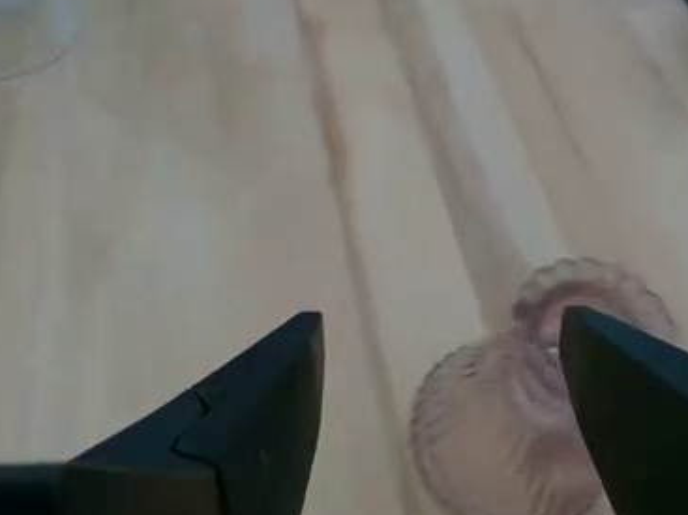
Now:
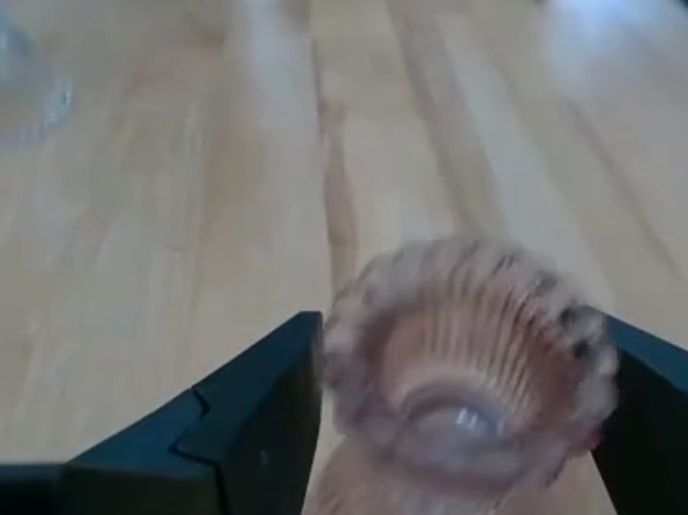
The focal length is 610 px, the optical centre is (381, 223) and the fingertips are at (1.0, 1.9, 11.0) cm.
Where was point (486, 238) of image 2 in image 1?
[447, 145]
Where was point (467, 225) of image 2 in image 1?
[433, 134]
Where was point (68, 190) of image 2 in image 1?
[97, 111]
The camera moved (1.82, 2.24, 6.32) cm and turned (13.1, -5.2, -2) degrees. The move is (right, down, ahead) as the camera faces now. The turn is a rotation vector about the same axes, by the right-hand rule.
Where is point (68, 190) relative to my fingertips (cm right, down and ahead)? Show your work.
Same point in image 1: (97, 111)
Lens distortion: small
With the camera's turn undone = (97, 111) rotated by (-13.1, 5.2, 2) degrees = (167, 245)
Shift in x = 167 - 68 = 99 px
Pixels from centre = 167 - 381 = -214 px
Depth = (focal length × move right - pixels from centre × move ahead) / shift = (610 × 1.82 - (-214) × 6.32) / 99 = (1110.2 - (-1352.48)) / 99 = 2462.68 / 99 = 24.9 cm
Right of the camera ≈ -13.0 cm
Down from the camera ≈ -1.4 cm
From the fingertips = (right, down, depth) - fingertips = (-13.0, -1.4, 24.9) - (1.0, 1.9, 11.0) = (-14.0, -3.3, 13.9) cm
Would closing now pinch that exact spot? no
